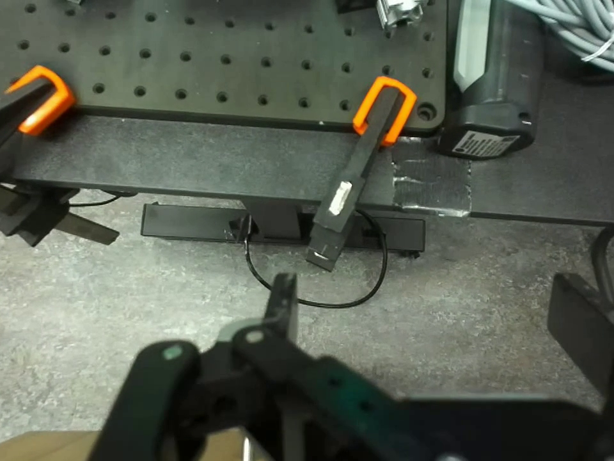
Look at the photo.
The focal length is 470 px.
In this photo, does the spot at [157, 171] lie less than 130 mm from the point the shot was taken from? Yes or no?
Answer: no
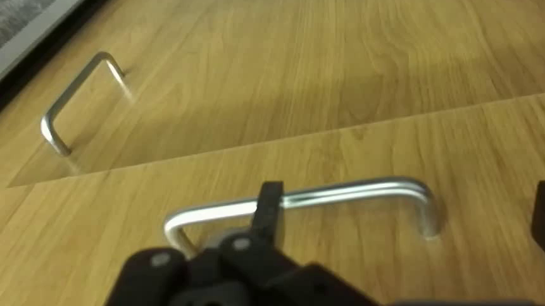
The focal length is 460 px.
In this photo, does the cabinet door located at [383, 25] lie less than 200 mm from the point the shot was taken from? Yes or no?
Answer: no
